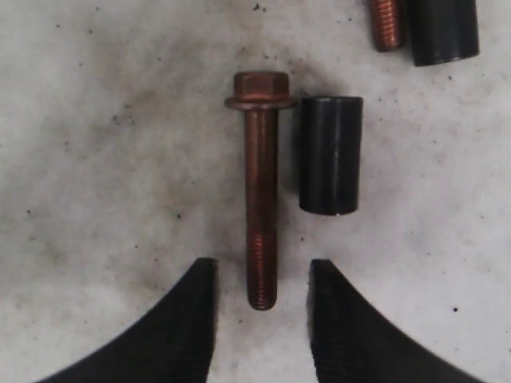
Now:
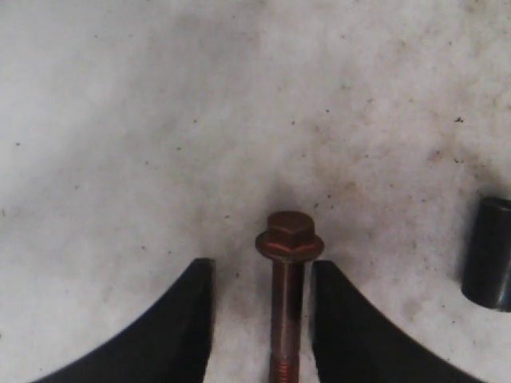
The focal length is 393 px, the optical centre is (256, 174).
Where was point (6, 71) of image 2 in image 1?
out of view
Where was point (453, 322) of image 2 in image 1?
[302, 238]
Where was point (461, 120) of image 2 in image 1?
[261, 8]
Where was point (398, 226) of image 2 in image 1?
[217, 136]
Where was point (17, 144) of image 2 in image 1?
out of view
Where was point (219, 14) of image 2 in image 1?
out of view
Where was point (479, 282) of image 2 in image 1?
[307, 186]
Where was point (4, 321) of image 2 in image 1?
out of view
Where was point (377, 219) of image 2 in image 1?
[191, 131]
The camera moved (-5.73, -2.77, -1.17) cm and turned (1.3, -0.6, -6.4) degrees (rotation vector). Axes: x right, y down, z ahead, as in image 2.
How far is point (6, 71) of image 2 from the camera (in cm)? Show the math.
In image 1: out of view, so can't triangulate
Depth by eye ≈ 10.4 cm
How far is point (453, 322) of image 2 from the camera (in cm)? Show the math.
In image 1: (302, 238)
Lens distortion: small
Corrected for the turn = (302, 238) rotated by (-1.3, 0.6, 6.4) degrees = (298, 252)
Shift in x = 298 - 453 = -155 px
Pixels from centre = 298 - 256 = 42 px
Depth = (focal length · move right - pixels from centre · move ahead) / shift = (393 · (-5.73) - 42 · (-1.17)) / (-155) = (-2251.89 - (-49.14)) / (-155) = -2202.75 / (-155) = 14.2 cm
